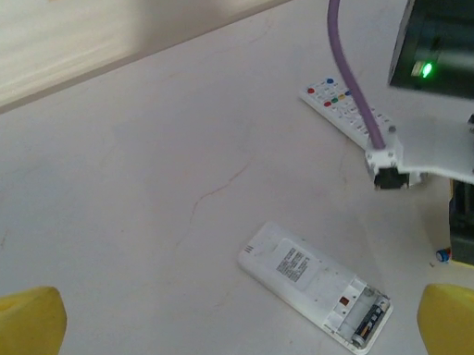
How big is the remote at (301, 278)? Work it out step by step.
Physical size ~ 12.9 cm
Opposite edges: (248, 243), (380, 331)
Size in pixels = sqrt((380 - 248)**2 + (331 - 243)**2) = 159 px
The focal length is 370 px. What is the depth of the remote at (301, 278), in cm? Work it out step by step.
Depth = focal length * physical size / size in pixels = 370 * 12.9 / 159 = 30.0 cm
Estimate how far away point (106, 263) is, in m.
0.354
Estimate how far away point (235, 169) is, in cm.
40.9
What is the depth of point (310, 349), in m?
0.286
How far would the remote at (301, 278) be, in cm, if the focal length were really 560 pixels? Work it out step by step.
Depth = focal length * physical size / size in pixels = 560 * 12.9 / 159 = 45.4 cm
